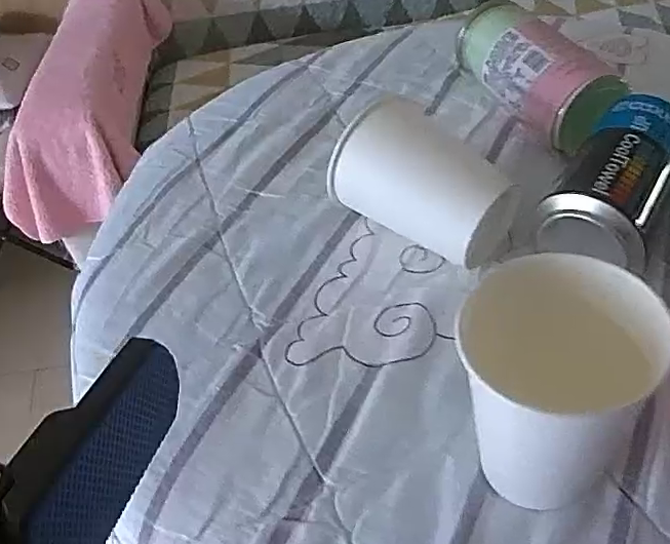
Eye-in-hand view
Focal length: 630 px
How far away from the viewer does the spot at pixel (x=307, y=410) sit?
0.287 m
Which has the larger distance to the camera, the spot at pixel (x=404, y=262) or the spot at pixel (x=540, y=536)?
The spot at pixel (x=404, y=262)
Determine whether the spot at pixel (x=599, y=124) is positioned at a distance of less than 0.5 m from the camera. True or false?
True
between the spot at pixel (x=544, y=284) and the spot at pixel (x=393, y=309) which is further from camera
The spot at pixel (x=393, y=309)
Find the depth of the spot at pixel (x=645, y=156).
0.293 m
